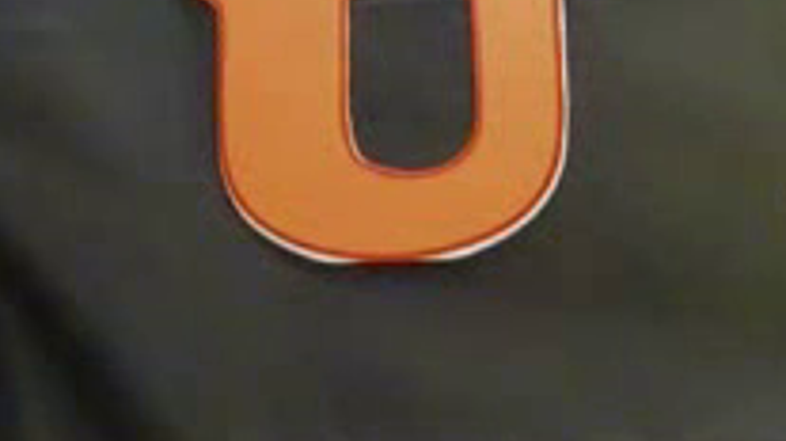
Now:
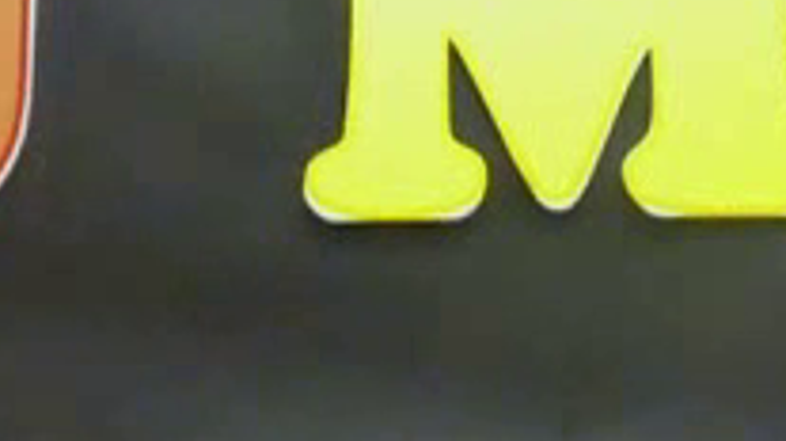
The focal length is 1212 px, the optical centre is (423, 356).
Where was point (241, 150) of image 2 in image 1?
[747, 172]
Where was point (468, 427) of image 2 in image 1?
out of view
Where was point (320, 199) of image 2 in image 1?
out of view
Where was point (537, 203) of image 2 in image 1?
out of view
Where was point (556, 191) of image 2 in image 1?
out of view
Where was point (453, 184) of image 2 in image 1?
out of view
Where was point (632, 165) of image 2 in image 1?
out of view
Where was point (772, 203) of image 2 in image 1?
out of view
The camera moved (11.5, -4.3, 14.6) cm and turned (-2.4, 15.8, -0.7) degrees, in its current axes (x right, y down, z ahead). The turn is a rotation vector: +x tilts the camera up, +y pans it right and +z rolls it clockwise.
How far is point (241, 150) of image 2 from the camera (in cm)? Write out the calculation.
In image 1: (747, 172)
Lens distortion: too large to triangulate
Depth ≈ 72.8 cm
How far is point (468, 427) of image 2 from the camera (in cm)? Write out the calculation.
In image 1: out of view, so can't triangulate
Depth ≈ 74.3 cm
